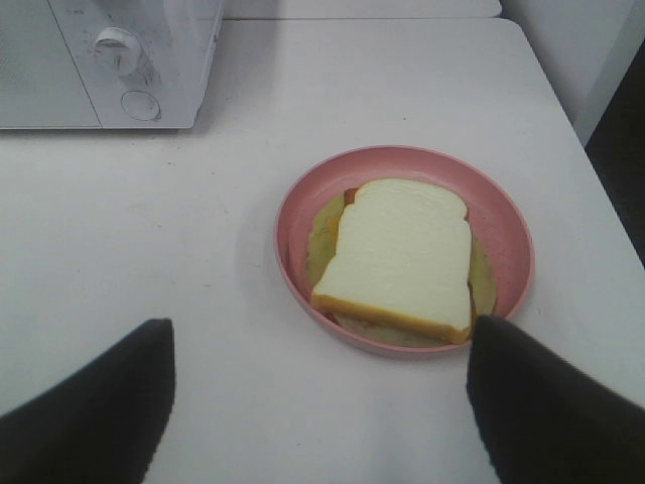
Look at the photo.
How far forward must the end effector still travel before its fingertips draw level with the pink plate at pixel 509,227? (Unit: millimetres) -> 300 millimetres
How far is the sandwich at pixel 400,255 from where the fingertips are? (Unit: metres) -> 0.262 metres
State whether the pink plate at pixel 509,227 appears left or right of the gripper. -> right
